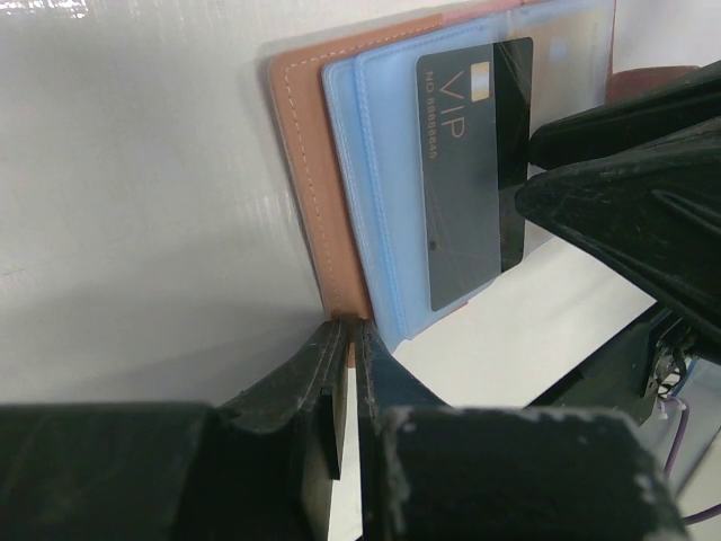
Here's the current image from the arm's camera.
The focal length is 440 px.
How much farther into the scene does pixel (447, 219) lie than pixel (462, 520)?
Options: 6 centimetres | 3 centimetres | 12 centimetres | 24 centimetres
12 centimetres
Would you say pixel (54, 122) lies more than 20 centimetres from where the camera is?
Options: No | Yes
No
Length of the straight line joining pixel (462, 520) and pixel (536, 50)?
Options: 10 centimetres | 17 centimetres
17 centimetres
So how far away from us is pixel (536, 50) in this picture?
Options: 35 centimetres | 10 centimetres | 15 centimetres | 23 centimetres
15 centimetres
Could you estimate how far pixel (309, 317) is from the camera?
Options: 14 centimetres | 29 centimetres
14 centimetres
Length of the straight line joining pixel (110, 193) and pixel (99, 399)?
Options: 11 centimetres | 5 centimetres
5 centimetres
Is pixel (110, 193) out past 20 centimetres from the camera?
Options: Yes | No
No
What's the range from the camera to pixel (99, 399)?
Options: 6 centimetres | 11 centimetres | 3 centimetres
11 centimetres
